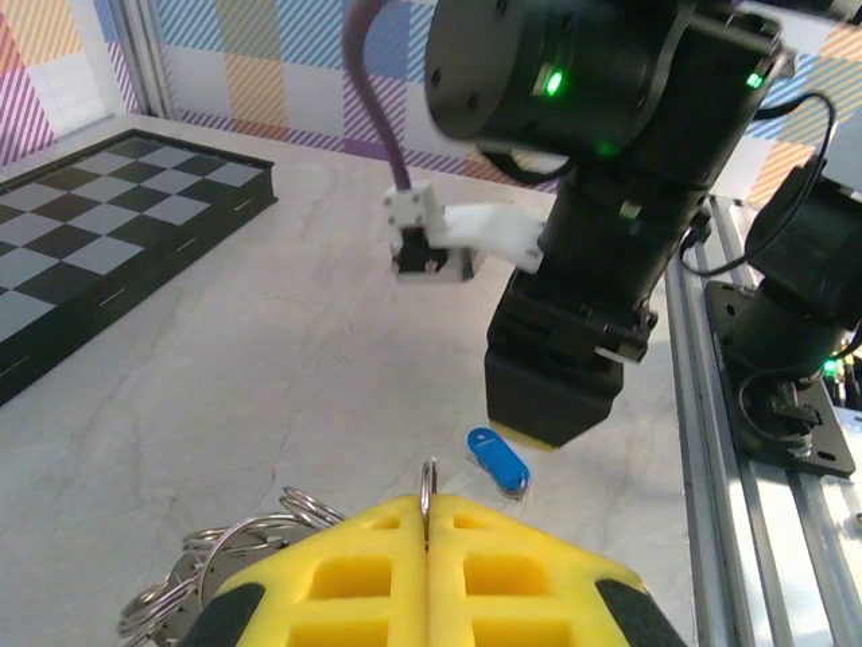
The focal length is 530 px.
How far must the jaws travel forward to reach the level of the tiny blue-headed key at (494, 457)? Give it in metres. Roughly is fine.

0.19 m

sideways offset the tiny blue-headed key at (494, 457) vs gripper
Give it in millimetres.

43 mm right

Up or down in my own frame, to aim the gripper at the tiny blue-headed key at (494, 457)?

down

